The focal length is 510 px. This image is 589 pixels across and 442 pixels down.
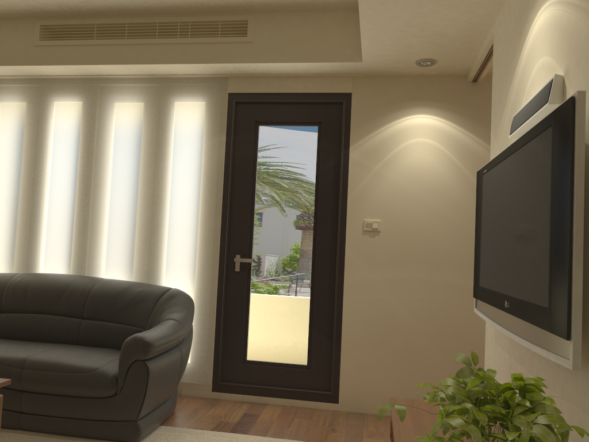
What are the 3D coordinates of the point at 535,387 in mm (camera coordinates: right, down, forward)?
(584, 404, 1238)

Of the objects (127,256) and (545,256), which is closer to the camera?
(545,256)

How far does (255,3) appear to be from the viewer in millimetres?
3754

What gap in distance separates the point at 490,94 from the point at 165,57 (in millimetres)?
2512

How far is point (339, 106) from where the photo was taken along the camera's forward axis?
406 centimetres

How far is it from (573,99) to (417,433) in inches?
54.9

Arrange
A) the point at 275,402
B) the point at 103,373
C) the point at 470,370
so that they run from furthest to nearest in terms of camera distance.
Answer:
the point at 275,402
the point at 103,373
the point at 470,370

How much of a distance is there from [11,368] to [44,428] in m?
0.43

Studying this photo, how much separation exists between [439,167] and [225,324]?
2.09 meters

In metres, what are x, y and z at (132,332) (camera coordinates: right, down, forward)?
(-1.18, 0.81, 3.71)

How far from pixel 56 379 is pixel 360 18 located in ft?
9.38

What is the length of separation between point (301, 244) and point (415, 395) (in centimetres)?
142

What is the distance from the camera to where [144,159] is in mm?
4250

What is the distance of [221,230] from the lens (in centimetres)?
413

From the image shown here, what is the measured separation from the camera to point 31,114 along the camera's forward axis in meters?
4.44

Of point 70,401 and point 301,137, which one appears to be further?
point 301,137

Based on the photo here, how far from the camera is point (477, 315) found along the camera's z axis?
3.78 metres

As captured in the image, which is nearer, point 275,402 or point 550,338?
point 550,338

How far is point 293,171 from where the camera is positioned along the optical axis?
4.13 metres

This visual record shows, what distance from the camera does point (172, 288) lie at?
3.95 metres

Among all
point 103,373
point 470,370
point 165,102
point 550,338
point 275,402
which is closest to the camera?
point 470,370

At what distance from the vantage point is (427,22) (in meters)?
3.04

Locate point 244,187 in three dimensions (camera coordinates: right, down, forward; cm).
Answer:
(-40, -27, 414)
